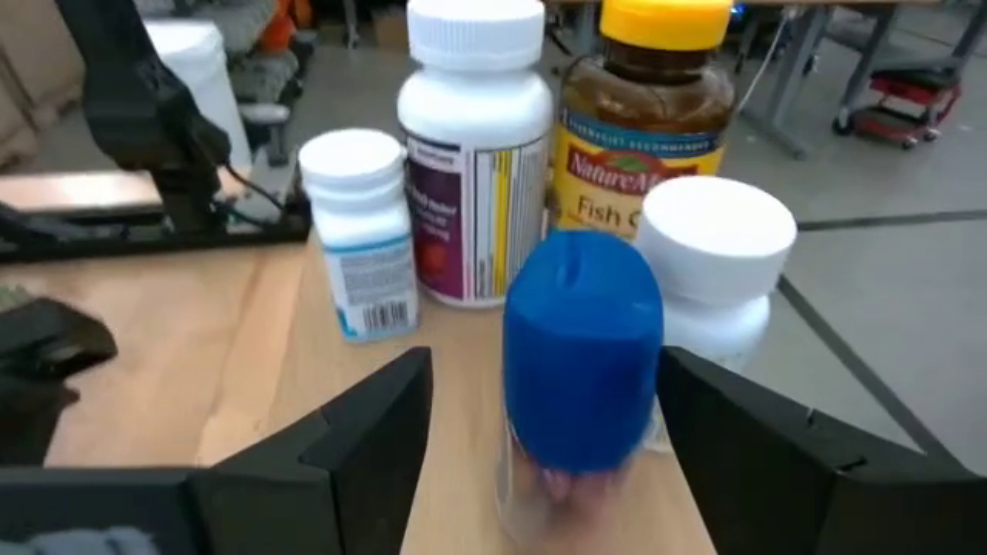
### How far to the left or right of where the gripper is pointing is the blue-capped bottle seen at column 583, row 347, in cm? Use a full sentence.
The lateral offset of the blue-capped bottle seen at column 583, row 347 from the gripper fingertips is 0.9 centimetres to the right.

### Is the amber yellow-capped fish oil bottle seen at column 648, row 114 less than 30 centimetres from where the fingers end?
Yes

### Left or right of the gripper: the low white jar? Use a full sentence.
In the photo, the low white jar is found to the right of the gripper.

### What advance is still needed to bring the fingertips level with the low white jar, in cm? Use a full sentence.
To be level with the low white jar, the gripper must still advance 3.4 centimetres.

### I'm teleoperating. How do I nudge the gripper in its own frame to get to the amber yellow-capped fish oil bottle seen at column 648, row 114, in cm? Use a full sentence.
It's 4.7 centimetres to the right, 4.8 centimetres up and 10.2 centimetres forward in the gripper's frame.

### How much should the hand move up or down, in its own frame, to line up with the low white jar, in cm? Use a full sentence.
In the end effector frame, the vertical misalignment between the approach axis and the low white jar is 1.5 centimetres up.

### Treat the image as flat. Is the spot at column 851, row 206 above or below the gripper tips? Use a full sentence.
The spot at column 851, row 206 appears above the gripper tips in the image.

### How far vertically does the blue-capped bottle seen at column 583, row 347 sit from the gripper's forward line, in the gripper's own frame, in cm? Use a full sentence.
The vertical component of the blue-capped bottle seen at column 583, row 347's offset from the gripper axis, in the wrist image, is 0.3 centimetres up.

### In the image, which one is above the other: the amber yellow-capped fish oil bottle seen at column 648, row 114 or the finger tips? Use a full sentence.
The amber yellow-capped fish oil bottle seen at column 648, row 114 appears above the finger tips in the image.

